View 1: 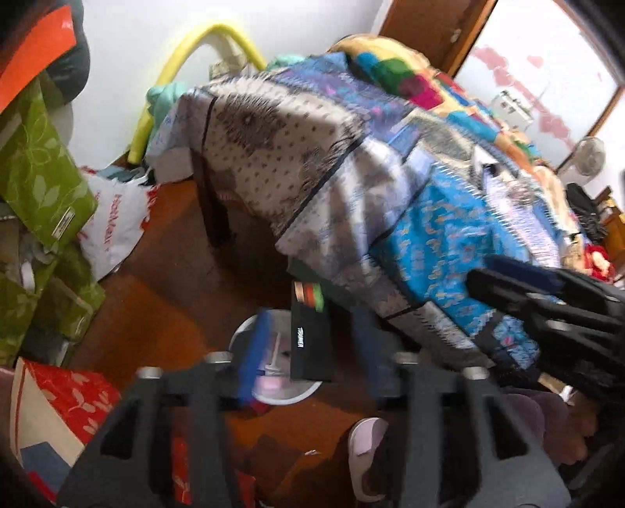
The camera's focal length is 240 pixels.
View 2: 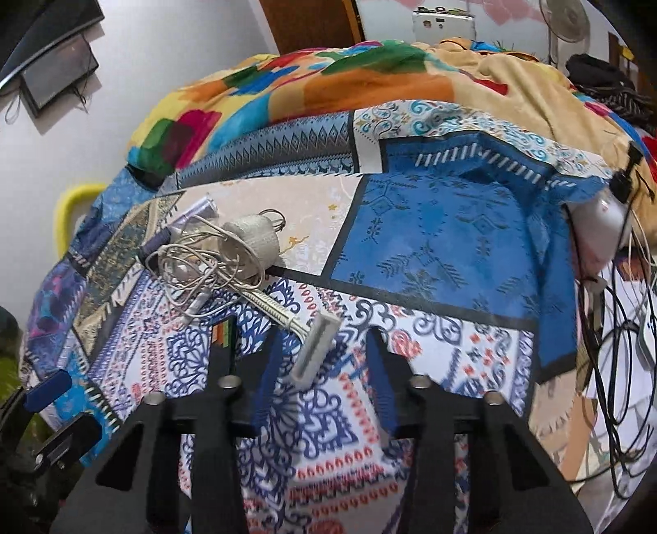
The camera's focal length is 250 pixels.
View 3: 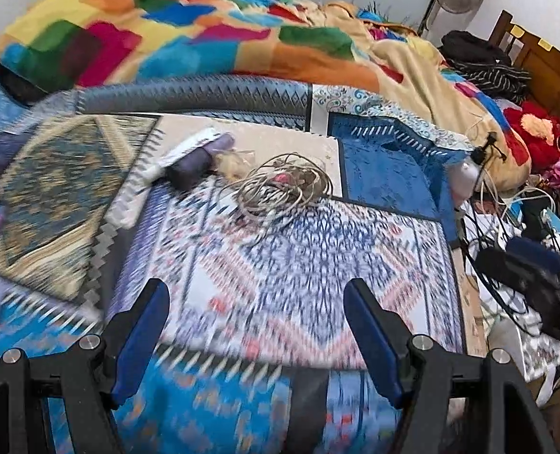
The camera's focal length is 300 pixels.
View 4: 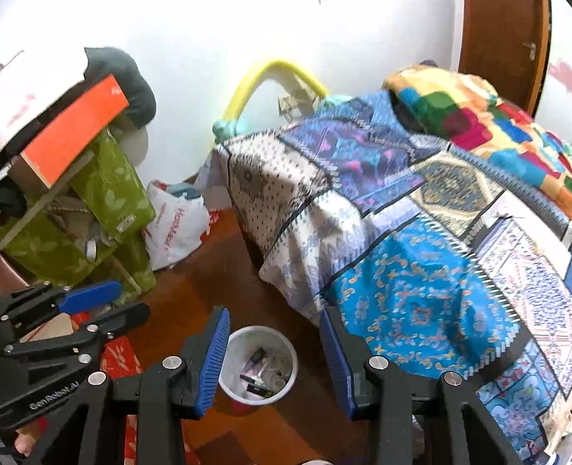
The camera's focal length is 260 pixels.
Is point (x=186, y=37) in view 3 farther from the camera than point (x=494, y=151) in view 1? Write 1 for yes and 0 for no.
0
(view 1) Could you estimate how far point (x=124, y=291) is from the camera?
0.528 m
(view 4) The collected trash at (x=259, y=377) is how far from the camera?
0.612 m
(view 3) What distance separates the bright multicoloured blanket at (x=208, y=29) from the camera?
0.454 m
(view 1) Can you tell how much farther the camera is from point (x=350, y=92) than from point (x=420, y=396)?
0.296 m
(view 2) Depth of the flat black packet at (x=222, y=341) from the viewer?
0.138 m
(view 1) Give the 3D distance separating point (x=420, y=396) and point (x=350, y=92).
0.438 m
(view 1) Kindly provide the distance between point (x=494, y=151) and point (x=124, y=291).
1.150 m
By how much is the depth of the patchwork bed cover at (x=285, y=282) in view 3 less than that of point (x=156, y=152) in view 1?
0.085 m
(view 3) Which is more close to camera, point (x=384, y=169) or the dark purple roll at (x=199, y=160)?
The dark purple roll at (x=199, y=160)
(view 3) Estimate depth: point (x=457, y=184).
0.402 m
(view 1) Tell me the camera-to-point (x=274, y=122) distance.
0.263 m
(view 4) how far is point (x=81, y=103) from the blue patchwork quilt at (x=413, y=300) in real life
0.652 m
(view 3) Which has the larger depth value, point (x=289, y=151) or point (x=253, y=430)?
Point (x=289, y=151)
